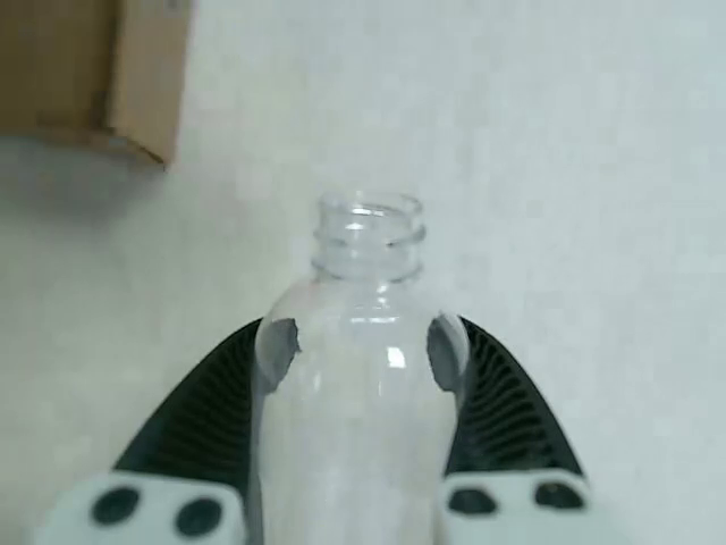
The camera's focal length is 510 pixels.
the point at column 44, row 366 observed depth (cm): 19.6
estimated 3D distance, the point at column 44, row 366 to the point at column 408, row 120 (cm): 16.8
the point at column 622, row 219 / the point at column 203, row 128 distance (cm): 17.1
